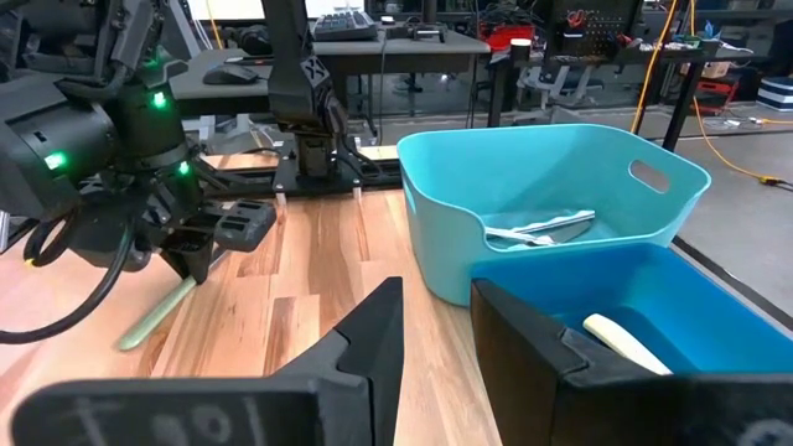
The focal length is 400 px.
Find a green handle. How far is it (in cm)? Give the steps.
Position in the image: (156, 315)
Edge pixels: (121, 350), (193, 278)
Apparent size = √((193 - 121)² + (350 - 278)²) = 102 px
True size ≈ 8.9 cm
Distance = focal length × true size / apparent size = 400 × 8.9 / 102 = 34.9 cm
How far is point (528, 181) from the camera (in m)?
0.51
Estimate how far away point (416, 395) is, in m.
0.30
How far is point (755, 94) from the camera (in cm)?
380.9
